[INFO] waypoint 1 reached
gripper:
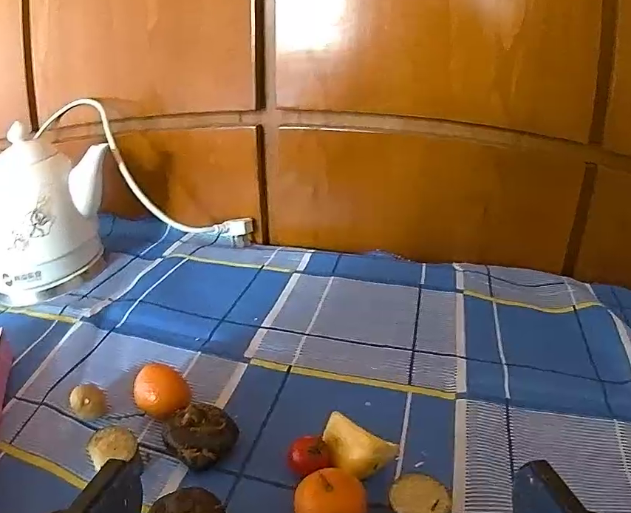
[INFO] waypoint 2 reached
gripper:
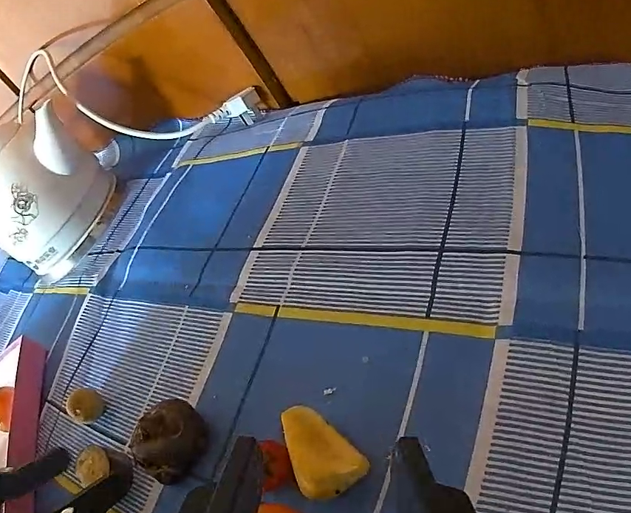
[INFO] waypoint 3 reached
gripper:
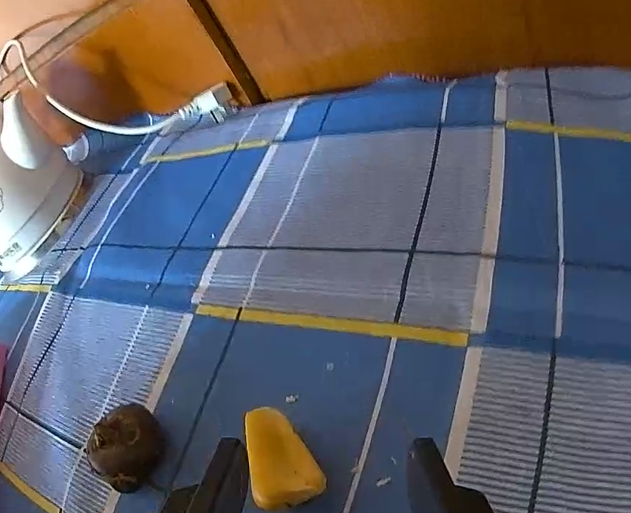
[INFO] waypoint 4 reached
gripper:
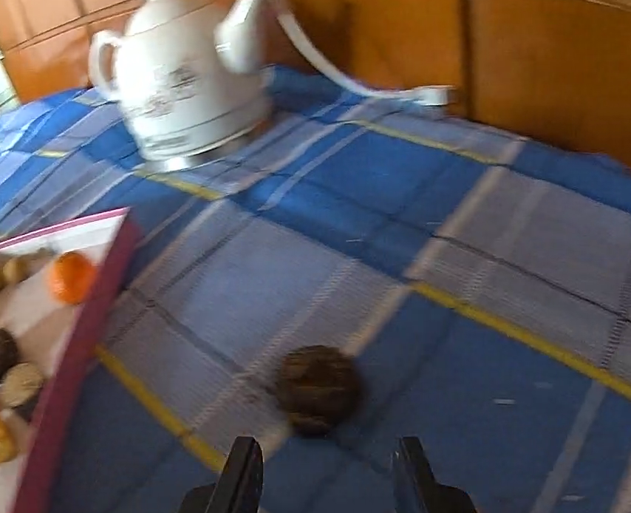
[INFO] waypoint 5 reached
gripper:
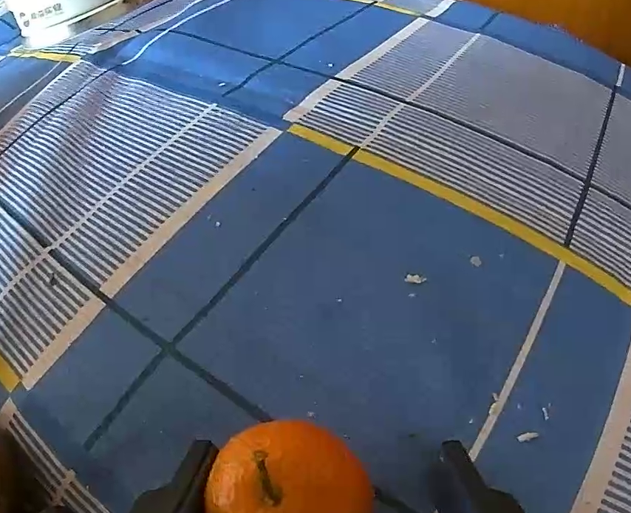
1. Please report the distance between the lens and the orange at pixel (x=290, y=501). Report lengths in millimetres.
Approximately 81 millimetres.
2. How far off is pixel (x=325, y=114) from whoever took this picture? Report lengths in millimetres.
Approximately 208 millimetres.
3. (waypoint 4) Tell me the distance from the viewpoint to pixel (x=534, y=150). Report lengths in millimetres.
Approximately 367 millimetres.
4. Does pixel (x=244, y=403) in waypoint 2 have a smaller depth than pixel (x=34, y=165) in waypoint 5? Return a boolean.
False
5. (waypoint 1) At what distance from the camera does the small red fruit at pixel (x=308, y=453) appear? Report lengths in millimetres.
Approximately 247 millimetres.
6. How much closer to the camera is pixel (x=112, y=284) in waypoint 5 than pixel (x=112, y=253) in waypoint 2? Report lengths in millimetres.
258 millimetres.
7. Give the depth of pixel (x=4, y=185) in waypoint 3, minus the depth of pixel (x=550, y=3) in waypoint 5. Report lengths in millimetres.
86 millimetres.
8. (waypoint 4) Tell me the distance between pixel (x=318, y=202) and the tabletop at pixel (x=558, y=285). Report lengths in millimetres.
Approximately 187 millimetres.
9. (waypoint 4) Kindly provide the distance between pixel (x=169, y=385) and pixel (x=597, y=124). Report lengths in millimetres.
Approximately 413 millimetres.
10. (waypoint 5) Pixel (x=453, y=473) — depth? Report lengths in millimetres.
Approximately 93 millimetres.
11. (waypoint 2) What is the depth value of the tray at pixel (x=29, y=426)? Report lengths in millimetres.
Approximately 308 millimetres.
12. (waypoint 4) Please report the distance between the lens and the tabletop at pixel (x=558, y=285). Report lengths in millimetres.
Approximately 259 millimetres.
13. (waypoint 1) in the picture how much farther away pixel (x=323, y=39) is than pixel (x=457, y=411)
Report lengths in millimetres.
Approximately 165 millimetres.
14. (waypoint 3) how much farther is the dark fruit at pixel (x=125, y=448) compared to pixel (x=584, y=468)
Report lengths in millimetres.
Approximately 63 millimetres.
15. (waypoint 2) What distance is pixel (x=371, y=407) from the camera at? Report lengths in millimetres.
Approximately 212 millimetres.
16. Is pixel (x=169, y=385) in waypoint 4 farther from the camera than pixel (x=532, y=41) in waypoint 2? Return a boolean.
False
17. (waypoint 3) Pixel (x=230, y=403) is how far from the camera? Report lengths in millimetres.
Approximately 227 millimetres.
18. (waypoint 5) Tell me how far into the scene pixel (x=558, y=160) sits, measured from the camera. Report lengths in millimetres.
Approximately 185 millimetres.
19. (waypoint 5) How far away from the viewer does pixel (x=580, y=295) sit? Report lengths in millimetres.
Approximately 143 millimetres.
